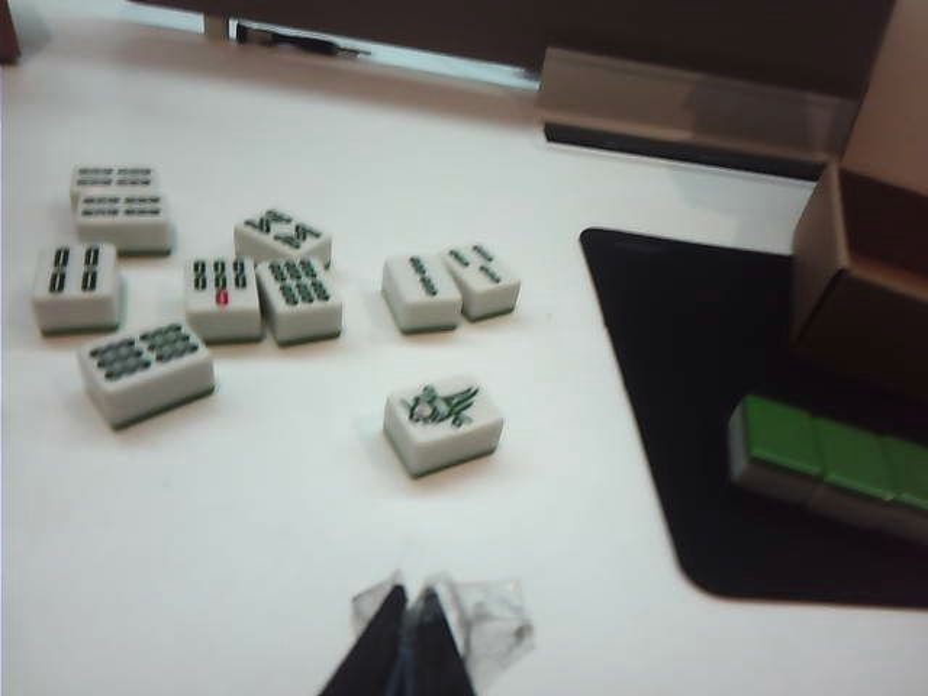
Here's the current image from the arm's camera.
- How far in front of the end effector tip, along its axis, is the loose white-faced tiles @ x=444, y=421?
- Approx. 6.5 inches.
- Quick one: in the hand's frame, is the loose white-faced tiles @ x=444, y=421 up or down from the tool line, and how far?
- Down by 3.2 inches.
